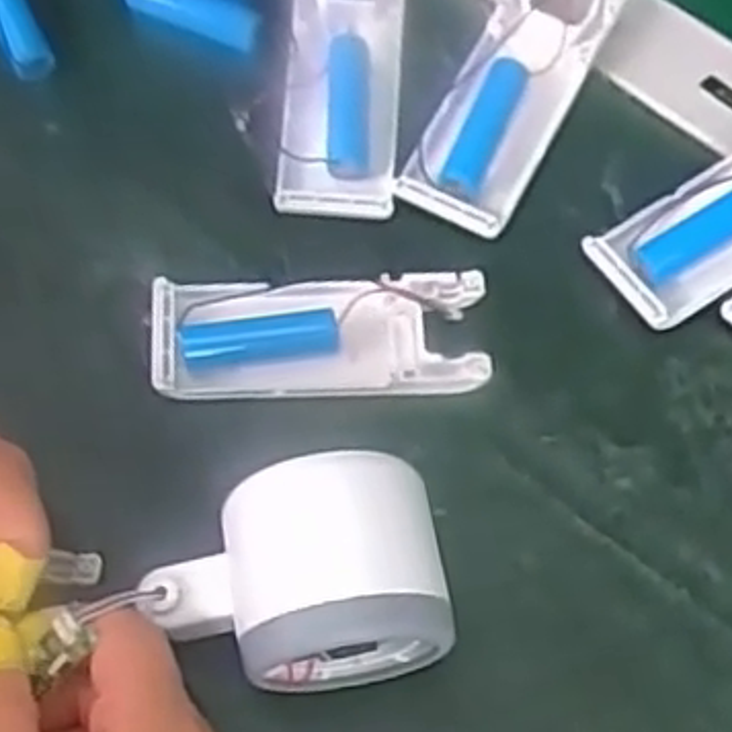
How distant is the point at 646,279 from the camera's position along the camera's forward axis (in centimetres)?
41.8

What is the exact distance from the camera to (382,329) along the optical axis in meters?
0.41

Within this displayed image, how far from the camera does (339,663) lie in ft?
1.17

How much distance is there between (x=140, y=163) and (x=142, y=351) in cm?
7.8

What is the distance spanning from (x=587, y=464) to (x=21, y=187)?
0.21 metres

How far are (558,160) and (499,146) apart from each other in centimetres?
2.6

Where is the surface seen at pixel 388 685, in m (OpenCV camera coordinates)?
(0.007, 0.094, 0.366)

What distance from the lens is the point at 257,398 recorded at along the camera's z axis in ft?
1.34

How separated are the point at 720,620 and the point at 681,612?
12mm

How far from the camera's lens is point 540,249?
1.426 ft

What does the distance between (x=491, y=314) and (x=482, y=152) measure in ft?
0.18

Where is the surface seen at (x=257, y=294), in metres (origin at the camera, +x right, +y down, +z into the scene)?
(-0.035, -0.023, 0.412)

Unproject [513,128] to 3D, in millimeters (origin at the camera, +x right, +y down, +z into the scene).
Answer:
(49, -78, 435)

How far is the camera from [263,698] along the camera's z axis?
36.1cm

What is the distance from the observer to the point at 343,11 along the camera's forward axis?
464mm

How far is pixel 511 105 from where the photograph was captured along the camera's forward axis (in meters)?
0.44

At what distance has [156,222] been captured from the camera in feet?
1.42

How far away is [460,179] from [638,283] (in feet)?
0.22
